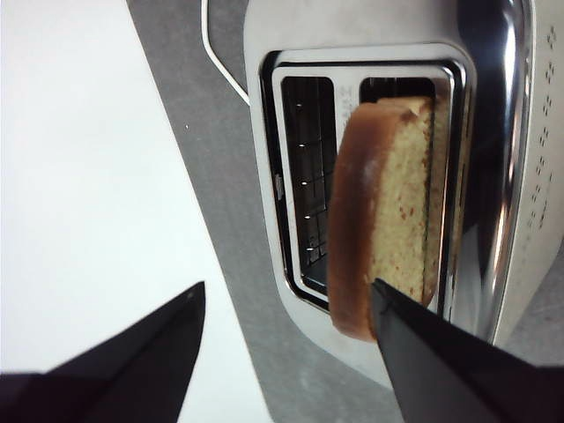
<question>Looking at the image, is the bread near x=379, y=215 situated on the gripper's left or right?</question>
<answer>right</answer>
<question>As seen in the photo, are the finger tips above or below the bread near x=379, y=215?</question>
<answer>below</answer>
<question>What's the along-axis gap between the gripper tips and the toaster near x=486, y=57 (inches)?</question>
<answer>1.6 in</answer>
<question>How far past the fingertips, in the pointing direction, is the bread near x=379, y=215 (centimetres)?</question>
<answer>2.7 cm</answer>
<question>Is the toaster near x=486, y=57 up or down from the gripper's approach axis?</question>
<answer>up</answer>
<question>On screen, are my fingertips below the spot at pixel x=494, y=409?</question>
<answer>no</answer>
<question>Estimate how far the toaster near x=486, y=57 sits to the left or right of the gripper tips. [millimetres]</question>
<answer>right by 72 mm</answer>
